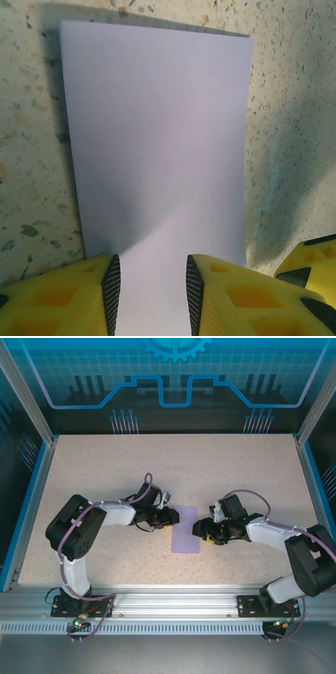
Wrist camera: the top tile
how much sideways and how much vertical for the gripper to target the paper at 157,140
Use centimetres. 0.1 centimeters to the right, then 3.7 centimeters up
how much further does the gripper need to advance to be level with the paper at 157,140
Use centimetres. 2.5 centimeters
